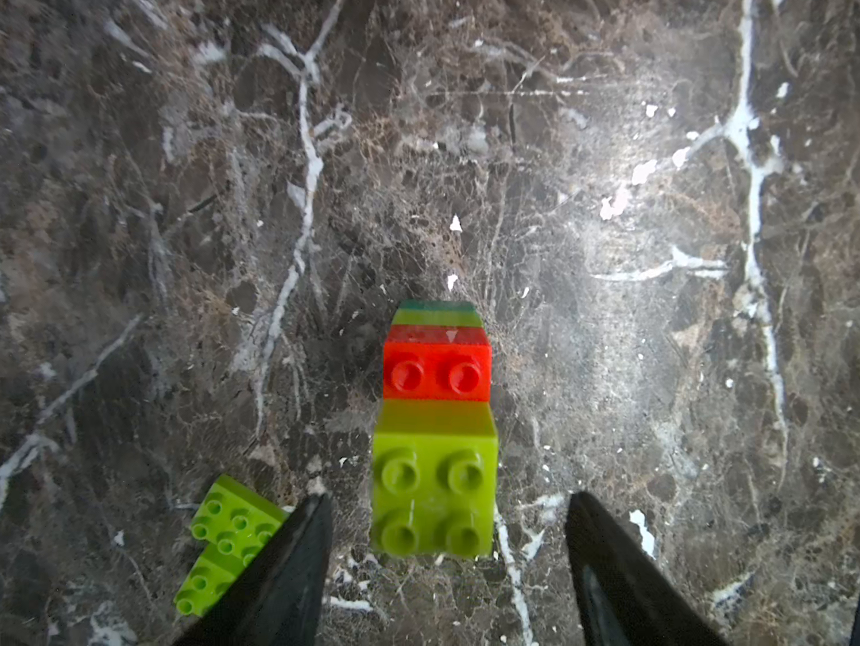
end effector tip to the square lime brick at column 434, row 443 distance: 0.015 metres
